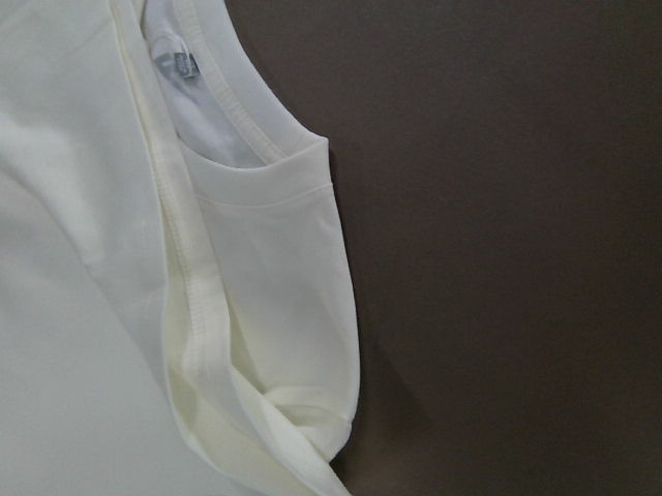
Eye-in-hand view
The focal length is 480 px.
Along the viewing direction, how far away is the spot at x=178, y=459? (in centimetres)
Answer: approximately 26.1 centimetres
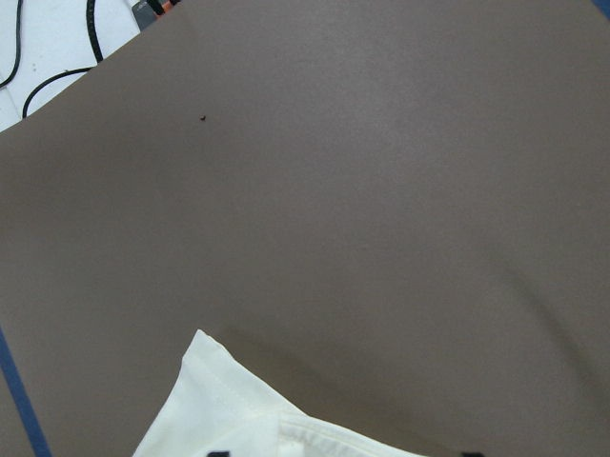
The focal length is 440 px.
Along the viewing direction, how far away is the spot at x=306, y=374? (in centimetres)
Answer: approximately 23.5 centimetres
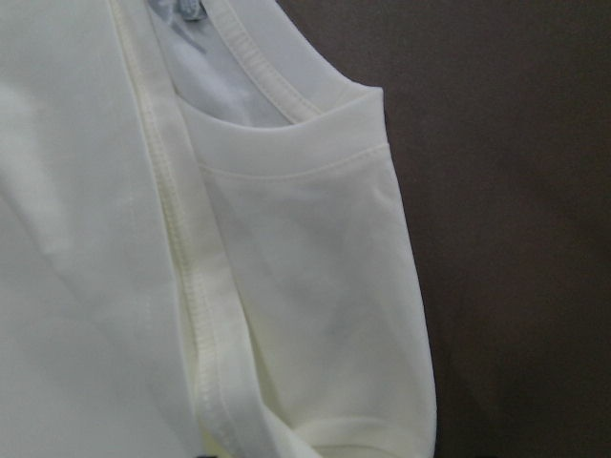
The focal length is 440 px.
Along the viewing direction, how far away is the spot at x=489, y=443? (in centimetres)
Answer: approximately 15.3 centimetres
